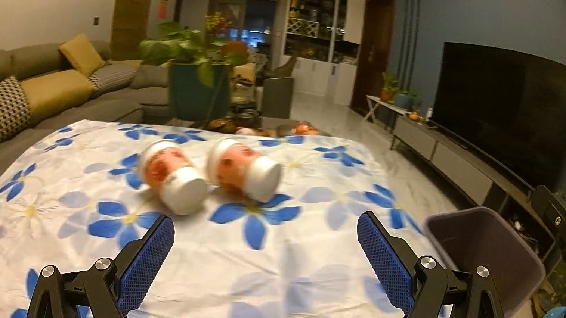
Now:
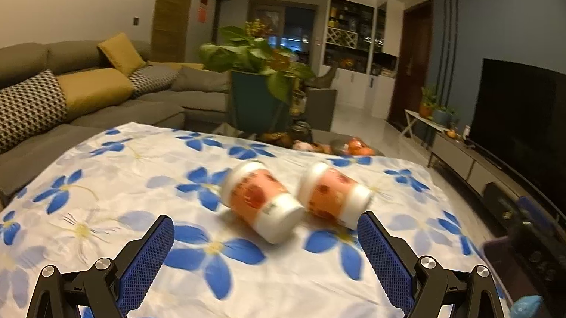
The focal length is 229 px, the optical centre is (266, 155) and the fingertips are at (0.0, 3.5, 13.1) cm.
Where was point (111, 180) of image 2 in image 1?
[57, 169]
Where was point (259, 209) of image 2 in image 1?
[163, 182]
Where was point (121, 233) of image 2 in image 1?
[59, 210]
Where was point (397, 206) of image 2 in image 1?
[316, 180]
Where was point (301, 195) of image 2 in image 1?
[209, 169]
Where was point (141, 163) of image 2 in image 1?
[83, 153]
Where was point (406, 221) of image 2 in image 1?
[323, 193]
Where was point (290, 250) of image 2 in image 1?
[197, 221]
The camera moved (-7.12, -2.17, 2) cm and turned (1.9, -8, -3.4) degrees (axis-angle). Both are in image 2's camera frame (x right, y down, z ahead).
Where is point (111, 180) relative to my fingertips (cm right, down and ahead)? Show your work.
Match in image 1: (57, 169)
Lens distortion: too large to triangulate
Depth ≈ 25.4 cm
Right of the camera ≈ -20.9 cm
Down from the camera ≈ 3.4 cm
Offset = (right, down, depth) − fingertips = (-20.9, 3.4, 25.4) − (0.0, 3.5, 13.1) = (-20.9, -0.1, 12.3) cm
Between the fingers? no
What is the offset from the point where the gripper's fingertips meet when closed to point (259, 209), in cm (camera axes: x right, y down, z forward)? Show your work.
Match in image 1: (163, 182)
Lens distortion: too large to triangulate
Depth ≈ 21.5 cm
Right of the camera = (x − centre x) × depth / focal length = (259 − 266) × 21.5 / 229 = -0.7 cm
Down from the camera = (y − centre y) × depth / focal length = (209 − 155) × 21.5 / 229 = 5.1 cm
Offset = (right, down, depth) − fingertips = (-0.7, 5.1, 21.5) − (0.0, 3.5, 13.1) = (-0.7, 1.6, 8.4) cm
Between the fingers? no
